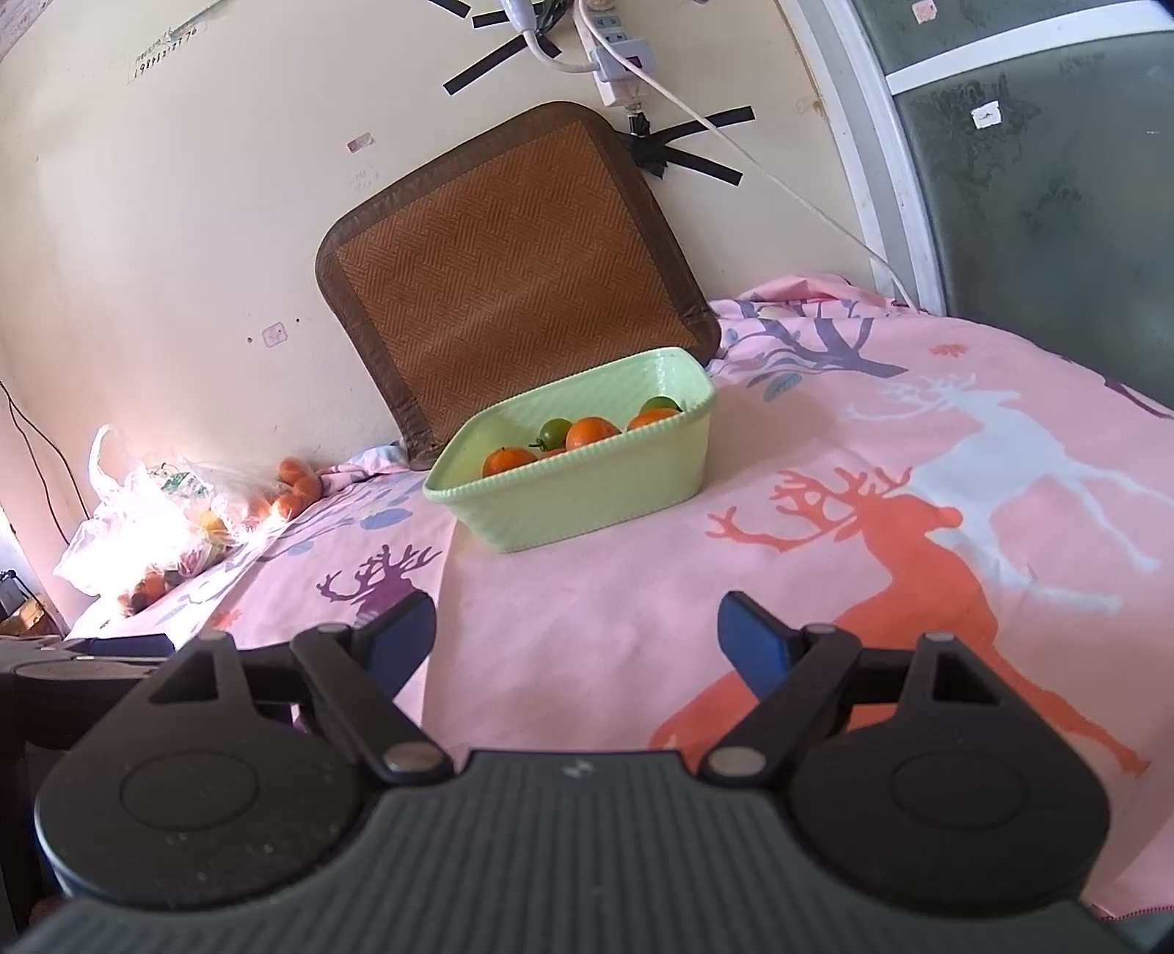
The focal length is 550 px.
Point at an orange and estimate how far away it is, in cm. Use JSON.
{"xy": [585, 425], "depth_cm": 31.6}
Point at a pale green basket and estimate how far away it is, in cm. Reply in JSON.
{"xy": [650, 468], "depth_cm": 26.8}
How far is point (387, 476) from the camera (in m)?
0.598
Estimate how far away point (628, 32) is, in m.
0.479
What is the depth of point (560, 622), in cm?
23.5
